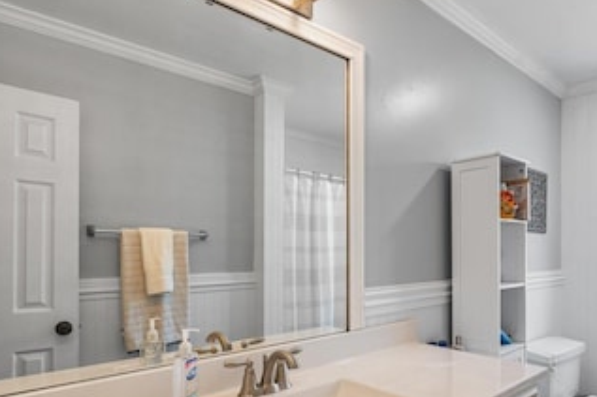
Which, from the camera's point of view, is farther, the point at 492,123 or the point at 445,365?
the point at 492,123

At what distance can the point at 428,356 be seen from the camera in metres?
1.52

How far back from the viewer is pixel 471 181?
6.36 ft

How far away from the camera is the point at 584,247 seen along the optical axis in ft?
8.91

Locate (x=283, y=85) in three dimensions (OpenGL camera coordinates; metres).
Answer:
(-0.03, 0.36, -1.52)

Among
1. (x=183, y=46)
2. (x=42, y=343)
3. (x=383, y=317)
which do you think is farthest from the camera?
(x=383, y=317)

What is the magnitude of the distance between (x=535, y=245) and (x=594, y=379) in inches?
40.5

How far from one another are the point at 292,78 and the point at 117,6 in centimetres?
53

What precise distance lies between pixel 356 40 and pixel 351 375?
1.24m

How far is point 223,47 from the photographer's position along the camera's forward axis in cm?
140

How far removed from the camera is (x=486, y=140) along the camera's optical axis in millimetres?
2273

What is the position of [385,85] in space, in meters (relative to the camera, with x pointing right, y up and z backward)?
(0.38, 0.46, -1.83)

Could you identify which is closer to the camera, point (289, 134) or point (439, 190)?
point (289, 134)

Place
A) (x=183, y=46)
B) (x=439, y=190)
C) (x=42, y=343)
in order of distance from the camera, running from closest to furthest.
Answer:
1. (x=42, y=343)
2. (x=183, y=46)
3. (x=439, y=190)

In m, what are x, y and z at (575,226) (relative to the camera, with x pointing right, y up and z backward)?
(1.94, -0.20, -2.79)

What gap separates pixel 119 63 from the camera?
1.21 meters

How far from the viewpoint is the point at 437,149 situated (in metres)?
2.01

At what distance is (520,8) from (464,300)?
4.79ft

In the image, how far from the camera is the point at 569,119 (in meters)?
2.91

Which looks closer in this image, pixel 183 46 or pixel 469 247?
pixel 183 46

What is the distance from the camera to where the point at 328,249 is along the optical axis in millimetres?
1559

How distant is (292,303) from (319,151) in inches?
21.2

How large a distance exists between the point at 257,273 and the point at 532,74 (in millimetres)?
2285
